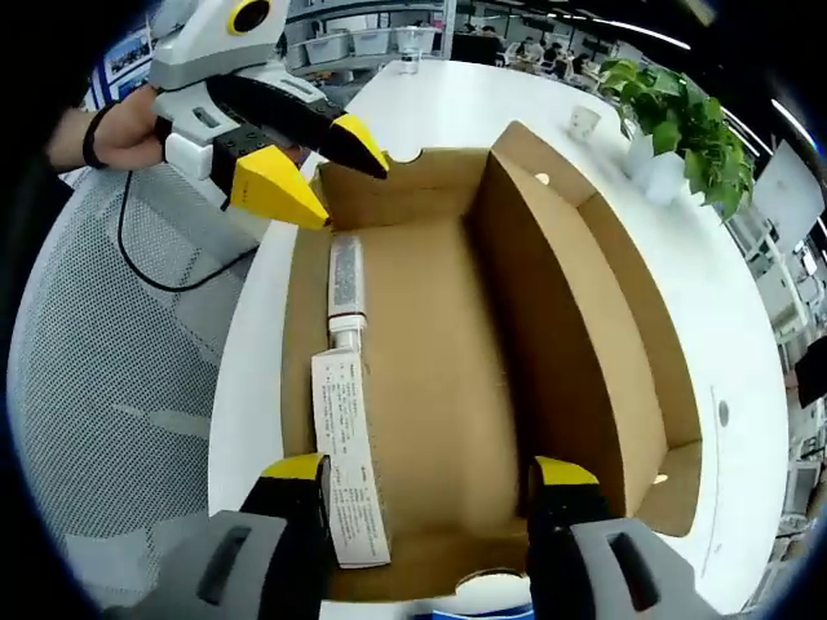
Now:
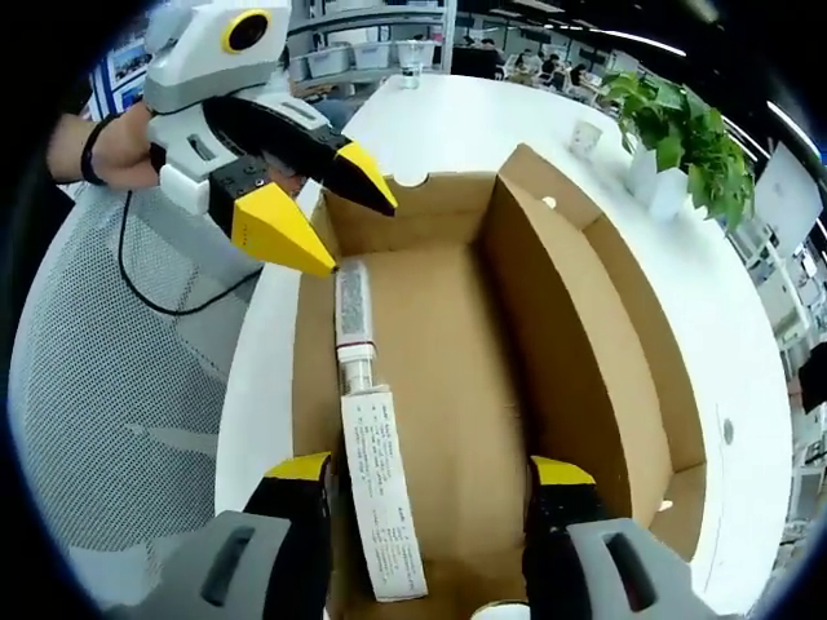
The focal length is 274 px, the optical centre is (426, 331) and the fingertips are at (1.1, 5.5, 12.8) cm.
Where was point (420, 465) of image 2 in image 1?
[408, 437]
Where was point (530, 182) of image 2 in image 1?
[523, 158]
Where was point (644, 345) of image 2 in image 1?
[637, 321]
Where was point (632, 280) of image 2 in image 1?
[627, 258]
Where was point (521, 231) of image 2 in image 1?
[513, 205]
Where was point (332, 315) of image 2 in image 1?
[325, 285]
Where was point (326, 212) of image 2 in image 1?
[321, 187]
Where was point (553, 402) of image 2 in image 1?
[544, 375]
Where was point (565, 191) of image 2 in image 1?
[558, 169]
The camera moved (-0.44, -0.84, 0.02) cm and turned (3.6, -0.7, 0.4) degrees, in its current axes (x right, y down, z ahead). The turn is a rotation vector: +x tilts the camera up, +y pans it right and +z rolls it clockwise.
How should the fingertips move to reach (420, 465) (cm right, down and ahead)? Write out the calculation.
Match in image 1: (408, 437)
Lens distortion: small
With the camera's turn undone = (408, 437) rotated by (-3.6, 0.7, -0.4) degrees = (412, 457)
Shift in x = 412 - 420 = -8 px, too small to triangulate
Depth ~ 17.8 cm
Right of the camera ~ -0.4 cm
Down from the camera ~ 9.5 cm
From the fingertips = (right, down, depth) - fingertips = (-0.4, 9.5, 17.8) - (1.1, 5.5, 12.8) = (-1.5, 4.0, 5.0) cm
If I closed now, would that point be between the fingertips? no
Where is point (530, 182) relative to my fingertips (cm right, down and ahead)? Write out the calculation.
Match in image 1: (523, 158)
Lens distortion: too large to triangulate
Depth ~ 22.0 cm
Right of the camera ~ 10.0 cm
Down from the camera ~ -14.2 cm
From the fingertips = (right, down, depth) - fingertips = (10.0, -14.2, 22.0) - (1.1, 5.5, 12.8) = (8.9, -19.7, 9.2) cm
If I closed now, would that point be between the fingertips? no
